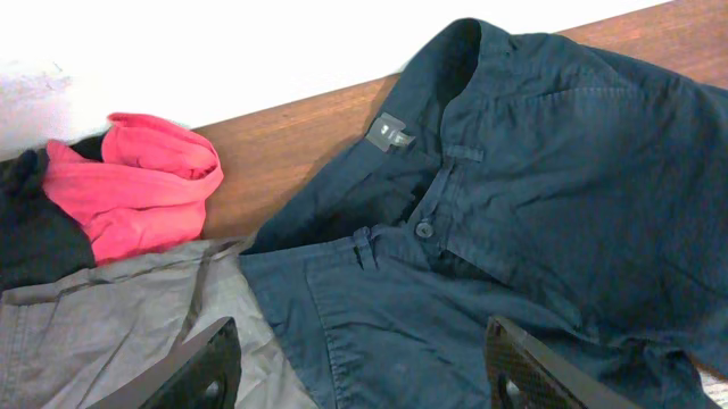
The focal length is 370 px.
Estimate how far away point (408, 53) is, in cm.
40.8
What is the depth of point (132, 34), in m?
0.30
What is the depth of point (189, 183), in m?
0.39
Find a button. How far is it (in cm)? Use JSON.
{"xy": [423, 231], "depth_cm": 37.0}
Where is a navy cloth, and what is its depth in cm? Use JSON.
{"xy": [539, 217], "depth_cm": 36.7}
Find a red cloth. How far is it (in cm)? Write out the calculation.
Location: (132, 197)
Endpoints: (69, 213), (214, 150)
Apparent size = sqrt((214 - 69)**2 + (213 - 150)**2) = 158 px
True size ~ 16.7 cm
Depth = focal length * true size / apparent size = 370 * 16.7 / 158 = 39.1 cm
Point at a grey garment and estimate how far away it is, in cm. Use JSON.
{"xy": [92, 325], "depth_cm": 34.6}
